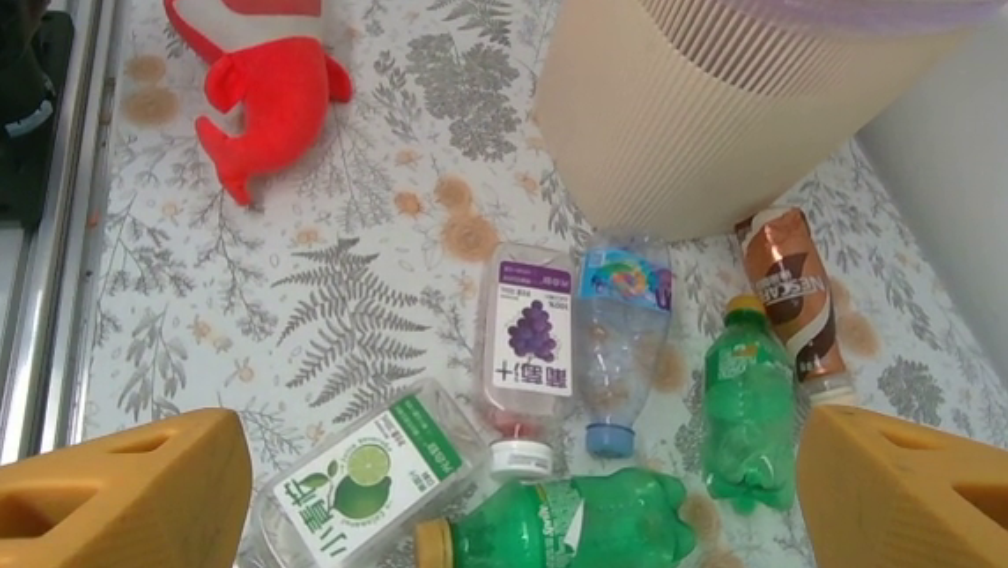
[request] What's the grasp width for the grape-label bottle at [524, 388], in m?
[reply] 0.062 m or so.
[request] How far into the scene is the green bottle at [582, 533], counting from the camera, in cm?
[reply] The camera is 37.9 cm from the green bottle at [582, 533].
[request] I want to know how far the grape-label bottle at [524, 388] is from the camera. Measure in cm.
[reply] 43.7 cm, roughly.
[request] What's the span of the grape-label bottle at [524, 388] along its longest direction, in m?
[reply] It's about 0.156 m long.
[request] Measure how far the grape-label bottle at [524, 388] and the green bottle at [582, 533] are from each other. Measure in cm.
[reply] Somewhere around 9.1 cm.
